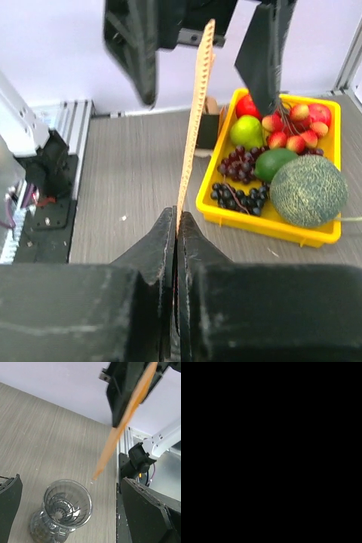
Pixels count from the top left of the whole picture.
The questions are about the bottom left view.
Question: How far must you still advance to be level with the dripper seen at (66,507) in inches? Format: JSON
Answer: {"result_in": 3.9}

Question: Determine if the dripper seen at (66,507) is positioned left of the end effector. Format: JSON
Answer: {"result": true}

